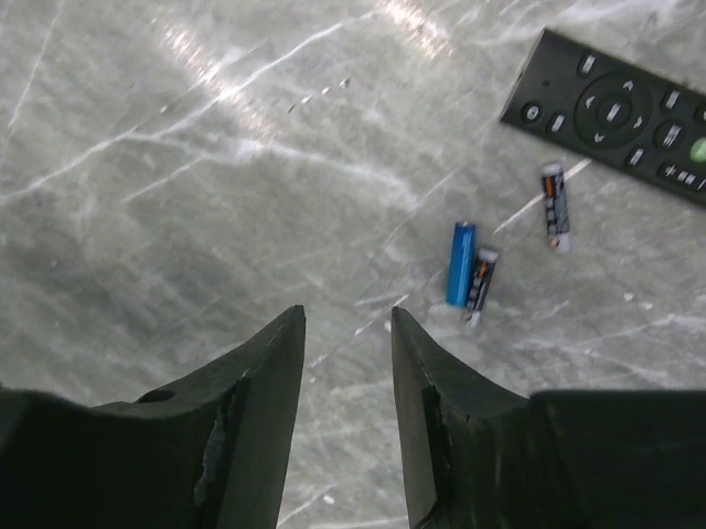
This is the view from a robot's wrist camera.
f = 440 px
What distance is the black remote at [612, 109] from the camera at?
Approximately 17.5 centimetres.
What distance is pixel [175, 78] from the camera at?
Approximately 21.4 centimetres.
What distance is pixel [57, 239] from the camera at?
Approximately 25.8 centimetres.
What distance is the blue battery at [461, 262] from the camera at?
Approximately 21.3 centimetres.
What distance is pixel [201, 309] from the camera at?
Approximately 25.8 centimetres.
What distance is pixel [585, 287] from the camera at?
Approximately 21.7 centimetres.
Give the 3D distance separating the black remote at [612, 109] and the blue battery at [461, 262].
Approximately 9.1 centimetres.
